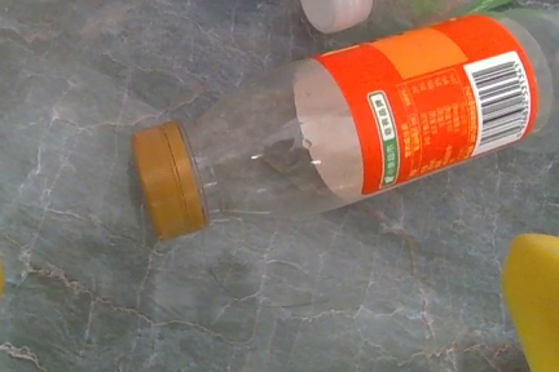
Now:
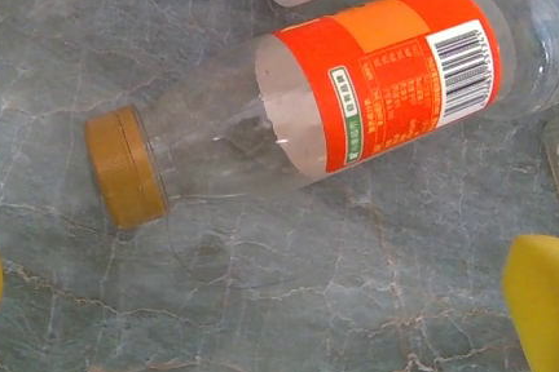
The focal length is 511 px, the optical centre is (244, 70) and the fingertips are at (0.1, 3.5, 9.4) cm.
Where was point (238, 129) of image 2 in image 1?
[275, 149]
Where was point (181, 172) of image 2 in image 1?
[221, 187]
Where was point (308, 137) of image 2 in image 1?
[345, 159]
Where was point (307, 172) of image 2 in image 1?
[341, 194]
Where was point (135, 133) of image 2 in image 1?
[180, 147]
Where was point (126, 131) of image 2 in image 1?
[171, 144]
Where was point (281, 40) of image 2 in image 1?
[322, 64]
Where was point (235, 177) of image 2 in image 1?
[270, 195]
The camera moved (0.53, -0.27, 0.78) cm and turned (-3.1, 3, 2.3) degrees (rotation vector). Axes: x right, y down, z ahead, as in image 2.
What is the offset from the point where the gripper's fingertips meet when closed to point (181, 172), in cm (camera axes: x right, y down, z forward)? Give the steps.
Same point in image 1: (221, 187)
Lens distortion: small
Corrected for the turn = (221, 187) rotated by (3.1, -3, -2.3) degrees = (199, 160)
Disparity in x = 199 - 181 = 18 px
Pixels from centre = 199 - 244 = -45 px
Depth = (focal length · move right - pixels from centre · move ahead) / disparity = (511 · 0.53 - (-45) · 0.78) / 18 = (270.83 - (-35.1)) / 18 = 305.93 / 18 = 17.0 cm
Right of the camera = (x - centre x) · depth / focal length = (181 - 244) · 17.0 / 511 = -2.1 cm
Down from the camera = (y - centre y) · depth / focal length = (172 - 70) · 17.0 / 511 = 3.4 cm
From the fingertips = (right, down, depth) - fingertips = (-2.1, 3.4, 17.0) - (0.1, 3.5, 9.4) = (-2.2, -0.1, 7.6) cm
Between the fingers? no
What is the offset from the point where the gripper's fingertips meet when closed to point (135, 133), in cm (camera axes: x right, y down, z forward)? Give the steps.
Same point in image 1: (180, 147)
Lens distortion: small
Corrected for the turn = (180, 147) rotated by (3.1, -3, -2.3) degrees = (156, 122)
Disparity in x = 156 - 135 = 21 px
Pixels from centre = 156 - 244 = -88 px
Depth = (focal length · move right - pixels from centre · move ahead) / disparity = (511 · 0.53 - (-88) · 0.78) / 21 = (270.83 - (-68.64)) / 21 = 339.47 / 21 = 16.2 cm
Right of the camera = (x - centre x) · depth / focal length = (135 - 244) · 16.2 / 511 = -3.5 cm
Down from the camera = (y - centre y) · depth / focal length = (133 - 70) · 16.2 / 511 = 2.0 cm
From the fingertips = (right, down, depth) - fingertips = (-3.5, 2.0, 16.2) - (0.1, 3.5, 9.4) = (-3.6, -1.5, 6.8) cm
Between the fingers? no
